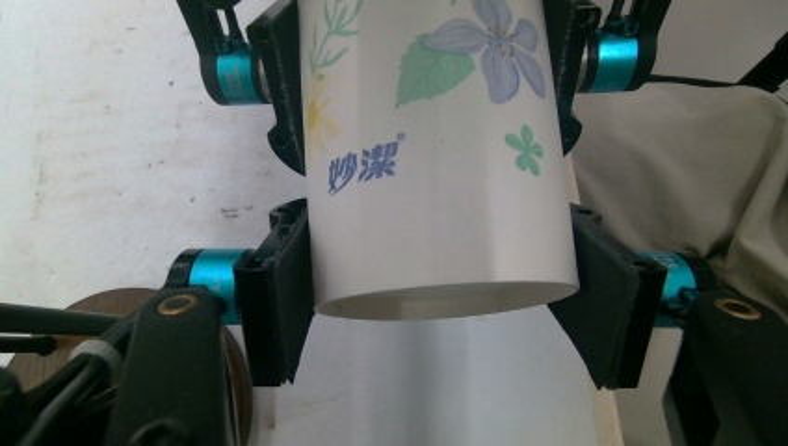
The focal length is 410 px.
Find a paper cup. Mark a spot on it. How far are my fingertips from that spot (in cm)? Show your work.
Where the fingertips would meet: at (428, 249), depth ≈ 11.4 cm
Paper cup: at (441, 227), depth ≈ 6.0 cm
Forward = object depth − fingertip depth = 6.0 − 11.4 = -5.4 cm
Right of the fingertips ≈ -0.3 cm
Down from the fingertips ≈ -0.7 cm
Total distance = √(forward² + right² + down²) = √((-5.4)² + (-0.3)² + (-0.7)²) = 5.5 cm
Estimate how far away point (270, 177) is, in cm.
20.3
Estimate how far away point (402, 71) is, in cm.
6.4
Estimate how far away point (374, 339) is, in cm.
18.3
